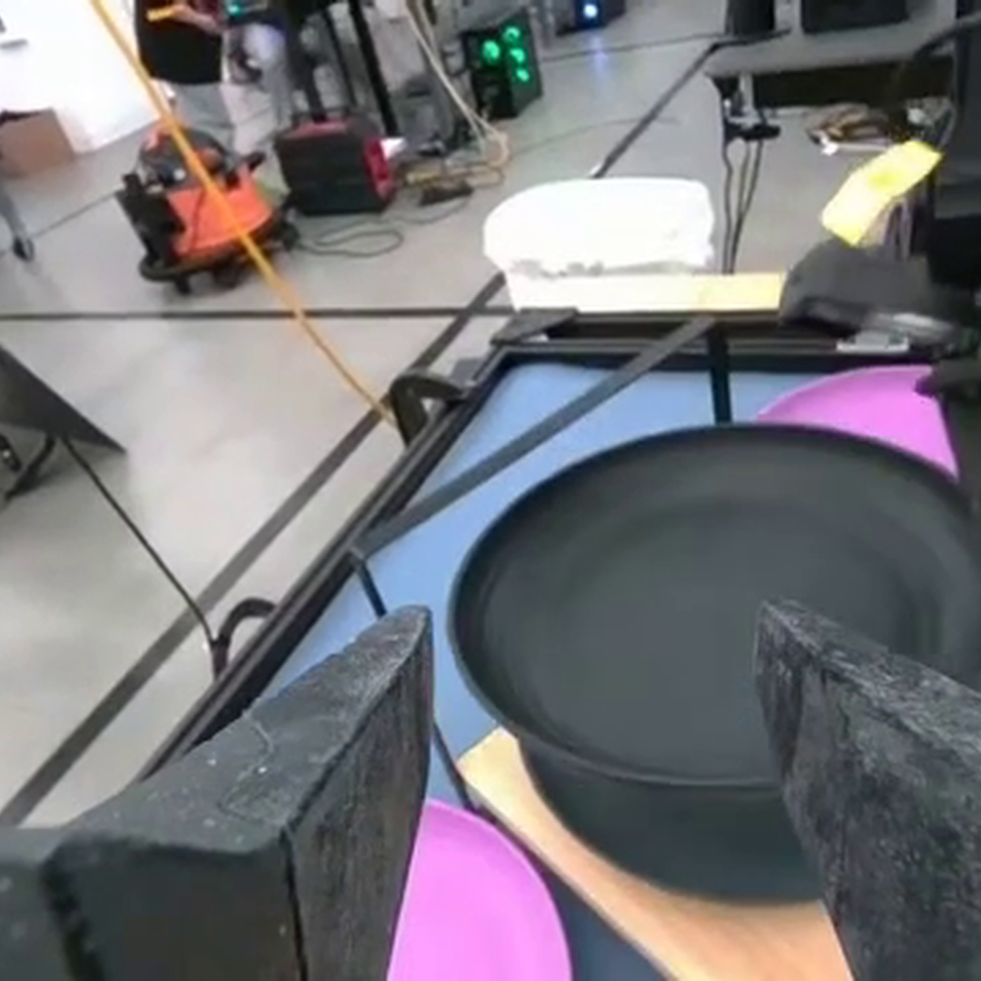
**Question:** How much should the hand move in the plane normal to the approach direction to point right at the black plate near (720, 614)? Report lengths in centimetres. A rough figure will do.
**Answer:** right: 7, down: 10

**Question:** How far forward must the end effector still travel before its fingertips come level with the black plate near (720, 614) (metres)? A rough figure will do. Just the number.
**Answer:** 0.21

